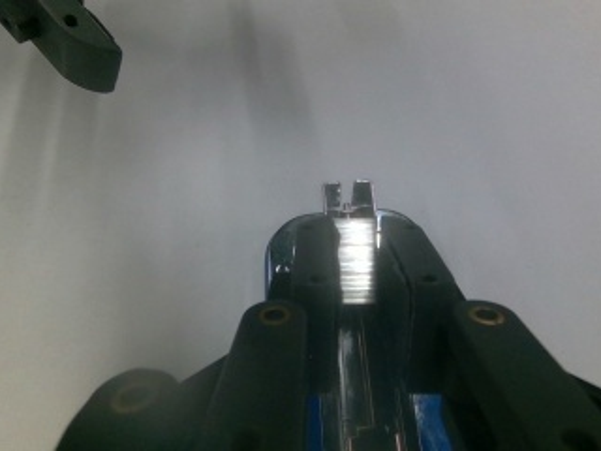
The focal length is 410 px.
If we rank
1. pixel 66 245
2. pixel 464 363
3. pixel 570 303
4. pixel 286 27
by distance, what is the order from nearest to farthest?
1. pixel 464 363
2. pixel 570 303
3. pixel 66 245
4. pixel 286 27

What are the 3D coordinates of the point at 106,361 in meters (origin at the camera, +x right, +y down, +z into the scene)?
(-0.066, 0.046, 0.141)

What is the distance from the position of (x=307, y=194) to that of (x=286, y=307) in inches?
3.92

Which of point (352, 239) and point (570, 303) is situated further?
point (570, 303)

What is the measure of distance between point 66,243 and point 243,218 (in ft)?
0.23

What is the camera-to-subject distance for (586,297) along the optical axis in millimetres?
137

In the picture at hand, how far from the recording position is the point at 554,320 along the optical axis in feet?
0.44

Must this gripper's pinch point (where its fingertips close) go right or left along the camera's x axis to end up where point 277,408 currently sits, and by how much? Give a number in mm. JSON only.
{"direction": "left", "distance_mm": 17}

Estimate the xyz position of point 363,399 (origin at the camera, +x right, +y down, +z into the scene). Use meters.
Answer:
(0.013, 0.035, 0.081)

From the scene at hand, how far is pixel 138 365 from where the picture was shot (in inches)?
5.49

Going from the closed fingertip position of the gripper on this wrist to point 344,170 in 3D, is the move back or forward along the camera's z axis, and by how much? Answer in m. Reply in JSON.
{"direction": "forward", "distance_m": 0.060}

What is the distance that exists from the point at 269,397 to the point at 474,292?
4.36 inches

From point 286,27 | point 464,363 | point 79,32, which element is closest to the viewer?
point 464,363

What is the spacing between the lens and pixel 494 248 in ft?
0.49

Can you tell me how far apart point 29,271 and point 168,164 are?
6.7 cm

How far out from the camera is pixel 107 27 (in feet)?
0.76

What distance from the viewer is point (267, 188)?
0.557ft

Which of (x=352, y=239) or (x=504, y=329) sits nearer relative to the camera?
(x=504, y=329)

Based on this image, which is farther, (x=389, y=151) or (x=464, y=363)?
(x=389, y=151)

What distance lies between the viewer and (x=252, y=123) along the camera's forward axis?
188 millimetres

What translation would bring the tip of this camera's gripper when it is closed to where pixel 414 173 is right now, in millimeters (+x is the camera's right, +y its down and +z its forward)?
(33, -28, 56)

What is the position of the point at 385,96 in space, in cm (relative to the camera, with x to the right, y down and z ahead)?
(4.0, -6.0, 18.9)

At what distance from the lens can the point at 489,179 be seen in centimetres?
16.3

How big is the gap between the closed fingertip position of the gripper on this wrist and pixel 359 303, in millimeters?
25

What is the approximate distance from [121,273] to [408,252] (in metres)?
0.12

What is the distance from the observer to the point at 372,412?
8.0 centimetres
